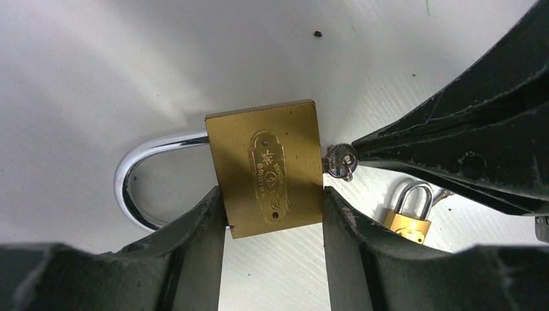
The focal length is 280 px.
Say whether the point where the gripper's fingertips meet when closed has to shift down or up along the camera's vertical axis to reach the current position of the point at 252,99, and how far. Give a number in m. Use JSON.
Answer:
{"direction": "up", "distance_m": 0.049}

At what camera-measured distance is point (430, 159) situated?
0.10m

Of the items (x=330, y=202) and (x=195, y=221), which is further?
(x=330, y=202)

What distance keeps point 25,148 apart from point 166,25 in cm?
8.2

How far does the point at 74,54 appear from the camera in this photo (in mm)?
120

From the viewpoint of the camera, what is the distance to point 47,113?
121 mm

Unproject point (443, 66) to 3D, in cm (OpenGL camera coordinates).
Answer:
(11.4, 6.2, -19.1)

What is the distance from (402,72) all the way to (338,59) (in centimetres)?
4.9

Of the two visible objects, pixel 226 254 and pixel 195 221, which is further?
pixel 226 254

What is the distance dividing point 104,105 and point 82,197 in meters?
0.04

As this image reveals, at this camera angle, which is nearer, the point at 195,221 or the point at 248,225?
the point at 195,221

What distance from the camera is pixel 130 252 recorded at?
68mm

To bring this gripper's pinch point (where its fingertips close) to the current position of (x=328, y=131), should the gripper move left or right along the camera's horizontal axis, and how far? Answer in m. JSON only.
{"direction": "right", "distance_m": 0.032}

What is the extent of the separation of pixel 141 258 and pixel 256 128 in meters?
0.07

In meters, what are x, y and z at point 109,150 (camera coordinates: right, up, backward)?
(-0.080, 0.003, -0.132)

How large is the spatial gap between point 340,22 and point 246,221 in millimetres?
122

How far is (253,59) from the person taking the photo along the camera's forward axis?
0.480 feet

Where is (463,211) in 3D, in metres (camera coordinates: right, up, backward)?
(0.153, -0.046, -0.230)

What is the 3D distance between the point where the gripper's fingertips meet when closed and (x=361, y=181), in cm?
6.9

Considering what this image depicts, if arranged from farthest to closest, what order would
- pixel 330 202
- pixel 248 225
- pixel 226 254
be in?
1. pixel 226 254
2. pixel 248 225
3. pixel 330 202

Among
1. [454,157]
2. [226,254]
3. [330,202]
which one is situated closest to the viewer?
[454,157]

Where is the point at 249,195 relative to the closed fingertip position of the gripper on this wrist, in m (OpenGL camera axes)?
(-0.012, 0.000, 0.015)

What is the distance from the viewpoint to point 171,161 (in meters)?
0.14

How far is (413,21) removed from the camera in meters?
0.18

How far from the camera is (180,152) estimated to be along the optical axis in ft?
0.47

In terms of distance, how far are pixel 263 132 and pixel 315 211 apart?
50 mm

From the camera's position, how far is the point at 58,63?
11.8cm
